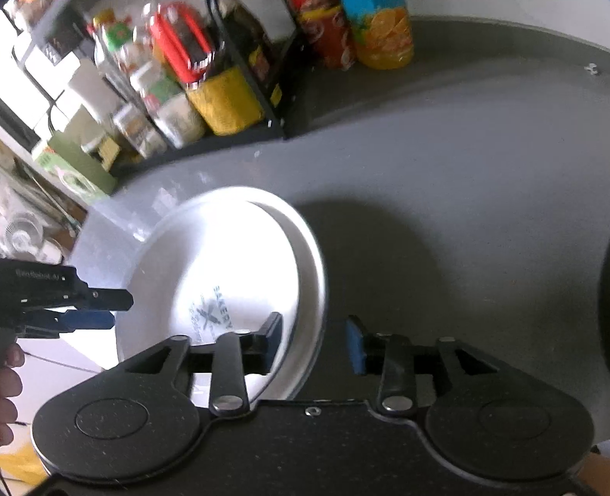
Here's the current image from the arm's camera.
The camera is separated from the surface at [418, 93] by 280 millimeters.
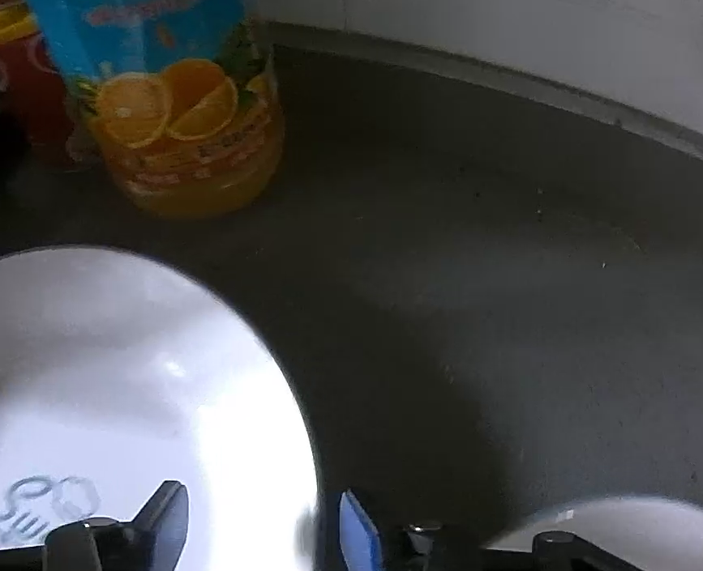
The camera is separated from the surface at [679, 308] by 242 millimeters.
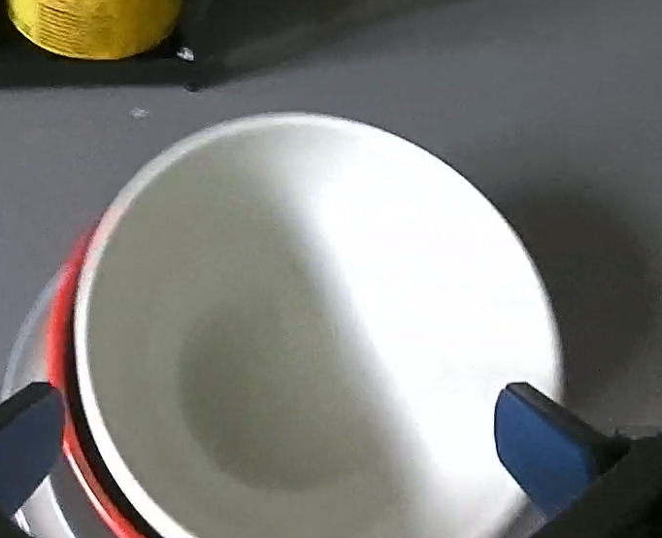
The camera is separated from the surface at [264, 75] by 420 millimeters.
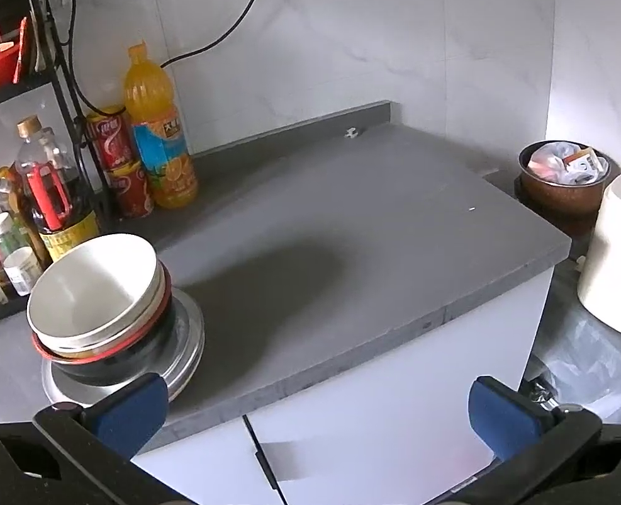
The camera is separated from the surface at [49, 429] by 73 millimeters.
